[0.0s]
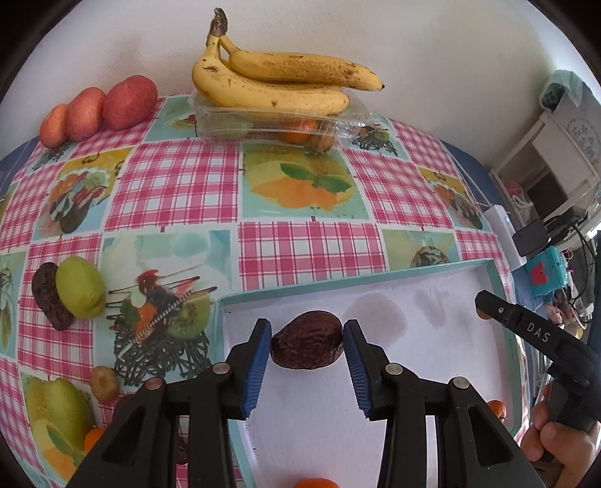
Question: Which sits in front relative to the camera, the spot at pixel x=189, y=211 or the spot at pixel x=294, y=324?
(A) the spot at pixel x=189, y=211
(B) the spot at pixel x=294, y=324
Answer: (B) the spot at pixel x=294, y=324

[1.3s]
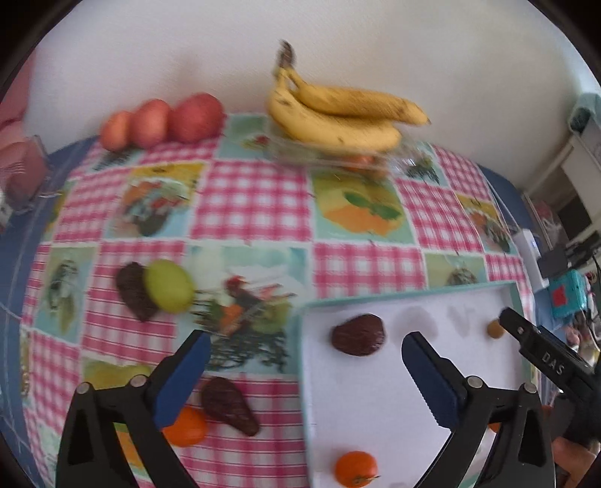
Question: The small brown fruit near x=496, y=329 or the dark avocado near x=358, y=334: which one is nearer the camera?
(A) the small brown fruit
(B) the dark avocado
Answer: (B) the dark avocado

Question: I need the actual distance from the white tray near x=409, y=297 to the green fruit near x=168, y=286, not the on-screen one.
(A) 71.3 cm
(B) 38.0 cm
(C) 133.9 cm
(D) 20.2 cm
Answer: (D) 20.2 cm

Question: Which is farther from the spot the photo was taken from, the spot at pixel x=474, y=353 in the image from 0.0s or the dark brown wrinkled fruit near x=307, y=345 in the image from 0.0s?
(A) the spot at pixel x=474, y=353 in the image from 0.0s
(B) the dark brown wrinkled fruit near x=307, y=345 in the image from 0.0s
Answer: (A) the spot at pixel x=474, y=353 in the image from 0.0s

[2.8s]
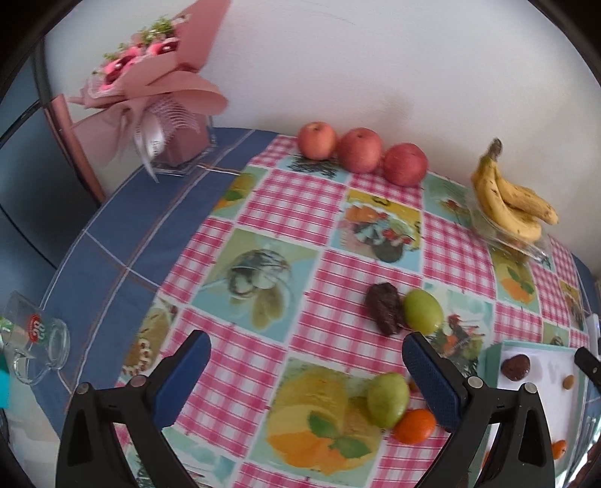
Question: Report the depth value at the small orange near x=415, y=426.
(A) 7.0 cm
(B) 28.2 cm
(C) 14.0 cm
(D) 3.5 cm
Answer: (C) 14.0 cm

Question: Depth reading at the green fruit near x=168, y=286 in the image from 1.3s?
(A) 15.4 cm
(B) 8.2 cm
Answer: (A) 15.4 cm

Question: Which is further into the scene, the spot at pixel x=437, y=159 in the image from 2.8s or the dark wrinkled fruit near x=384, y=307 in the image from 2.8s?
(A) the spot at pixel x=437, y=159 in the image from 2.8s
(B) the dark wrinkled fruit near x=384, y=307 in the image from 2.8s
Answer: (A) the spot at pixel x=437, y=159 in the image from 2.8s

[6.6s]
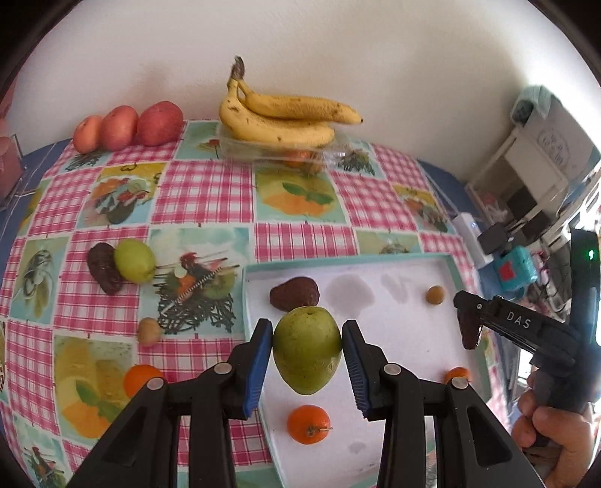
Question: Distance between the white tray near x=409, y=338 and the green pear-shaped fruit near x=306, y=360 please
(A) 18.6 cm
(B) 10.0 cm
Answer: (A) 18.6 cm

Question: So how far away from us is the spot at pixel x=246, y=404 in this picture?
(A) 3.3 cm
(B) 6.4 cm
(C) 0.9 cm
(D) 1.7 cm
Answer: (B) 6.4 cm

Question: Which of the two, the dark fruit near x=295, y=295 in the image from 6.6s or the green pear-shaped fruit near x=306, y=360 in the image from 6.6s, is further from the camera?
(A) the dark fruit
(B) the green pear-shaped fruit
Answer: (A) the dark fruit

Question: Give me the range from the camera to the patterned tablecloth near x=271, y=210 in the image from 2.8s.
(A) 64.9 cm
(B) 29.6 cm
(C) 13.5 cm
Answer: (B) 29.6 cm

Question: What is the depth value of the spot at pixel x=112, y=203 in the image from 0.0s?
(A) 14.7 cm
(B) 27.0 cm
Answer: (A) 14.7 cm

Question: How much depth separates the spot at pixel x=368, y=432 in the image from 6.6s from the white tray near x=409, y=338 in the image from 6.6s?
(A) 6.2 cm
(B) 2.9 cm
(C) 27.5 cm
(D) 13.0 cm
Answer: (A) 6.2 cm

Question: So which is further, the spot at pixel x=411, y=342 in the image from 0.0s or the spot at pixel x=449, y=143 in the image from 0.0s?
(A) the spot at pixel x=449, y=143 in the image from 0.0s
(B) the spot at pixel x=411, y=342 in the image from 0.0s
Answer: (A) the spot at pixel x=449, y=143 in the image from 0.0s

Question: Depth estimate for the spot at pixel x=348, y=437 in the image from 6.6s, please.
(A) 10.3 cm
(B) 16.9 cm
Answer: (B) 16.9 cm

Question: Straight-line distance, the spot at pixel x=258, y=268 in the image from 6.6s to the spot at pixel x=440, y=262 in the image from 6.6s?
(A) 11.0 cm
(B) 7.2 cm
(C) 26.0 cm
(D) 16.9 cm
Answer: (C) 26.0 cm

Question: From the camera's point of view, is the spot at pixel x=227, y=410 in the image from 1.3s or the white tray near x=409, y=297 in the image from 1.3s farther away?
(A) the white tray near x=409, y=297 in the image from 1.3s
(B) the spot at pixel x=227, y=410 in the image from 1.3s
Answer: (A) the white tray near x=409, y=297 in the image from 1.3s

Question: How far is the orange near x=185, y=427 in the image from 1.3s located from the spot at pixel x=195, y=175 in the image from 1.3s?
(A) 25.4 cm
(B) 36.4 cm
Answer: (A) 25.4 cm

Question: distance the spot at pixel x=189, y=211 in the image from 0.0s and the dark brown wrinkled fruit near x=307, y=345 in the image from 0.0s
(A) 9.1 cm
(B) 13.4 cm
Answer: (B) 13.4 cm

